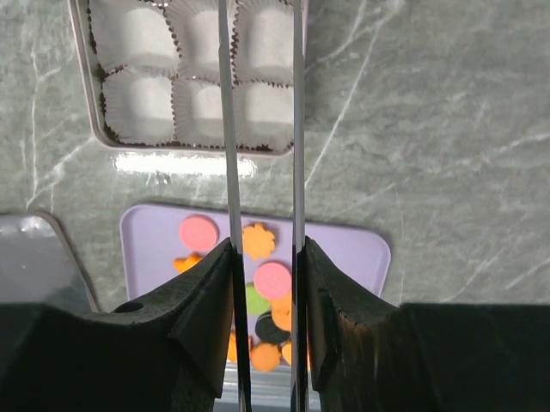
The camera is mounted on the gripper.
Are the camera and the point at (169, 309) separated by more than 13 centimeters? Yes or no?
no
